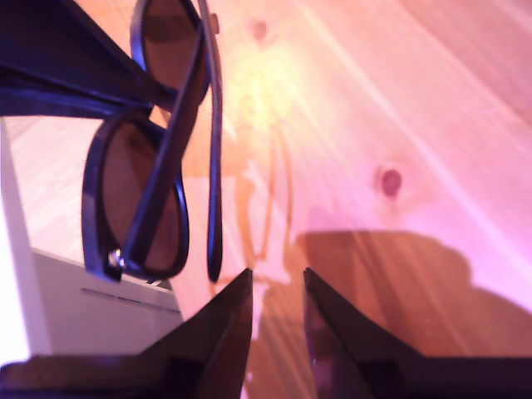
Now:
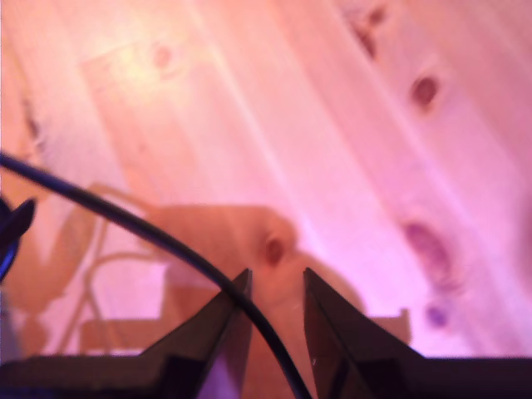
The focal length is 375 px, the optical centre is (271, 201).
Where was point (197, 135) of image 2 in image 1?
[299, 89]
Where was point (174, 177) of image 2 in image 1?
[282, 130]
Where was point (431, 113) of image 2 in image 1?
out of view
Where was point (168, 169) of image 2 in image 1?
[276, 125]
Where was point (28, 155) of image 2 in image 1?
hidden
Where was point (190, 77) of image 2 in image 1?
[287, 40]
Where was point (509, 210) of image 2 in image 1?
out of view
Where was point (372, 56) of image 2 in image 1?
out of view
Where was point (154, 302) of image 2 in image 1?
[277, 244]
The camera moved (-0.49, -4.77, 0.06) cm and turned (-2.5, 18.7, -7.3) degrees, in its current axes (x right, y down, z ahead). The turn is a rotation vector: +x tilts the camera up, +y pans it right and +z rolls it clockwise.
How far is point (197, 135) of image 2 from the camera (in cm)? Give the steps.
Same point in image 1: (299, 89)
Lens distortion: small
Without the rotation = (299, 89) rotated by (2.5, -18.7, 7.3) degrees = (190, 65)
Disparity in y = 65 - 135 = -70 px
Pixels from centre = 65 - 201 = -136 px
Depth = (focal length · move down - pixels from centre · move ahead) / disparity = (375 · (-4.77) - (-136) · 0.06) / (-70) = (-1788.75 - (-8.16)) / (-70) = -1780.59 / (-70) = 25.4 cm
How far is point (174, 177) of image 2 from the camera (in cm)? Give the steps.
Same point in image 1: (282, 130)
Lens distortion: small
Without the rotation = (282, 130) rotated by (2.5, -18.7, 7.3) degrees = (167, 103)
Disparity in y = 103 - 177 = -74 px
Pixels from centre = 103 - 201 = -98 px
Depth = (focal length · move down - pixels from centre · move ahead) / disparity = (375 · (-4.77) - (-98) · 0.06) / (-74) = (-1788.75 - (-5.88)) / (-74) = -1782.87 / (-74) = 24.1 cm
